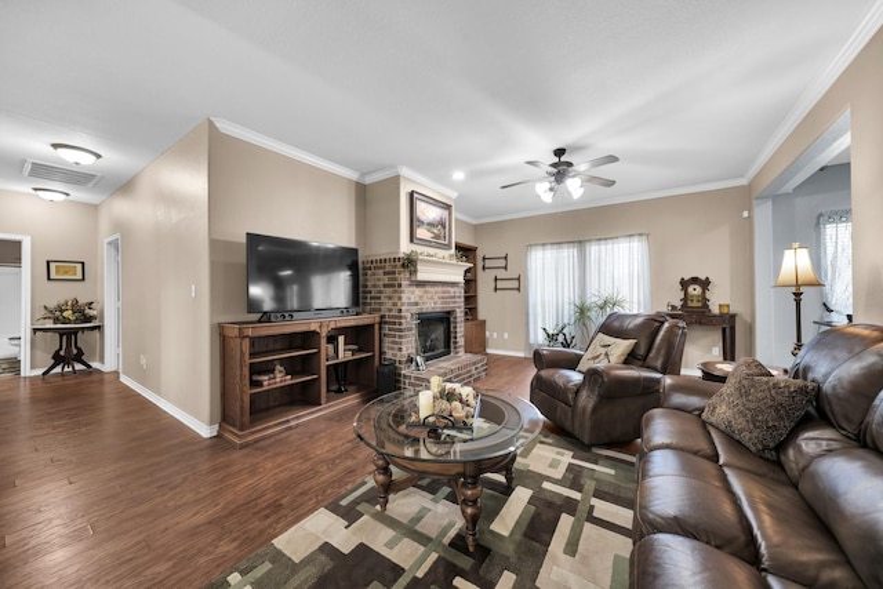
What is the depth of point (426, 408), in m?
1.88
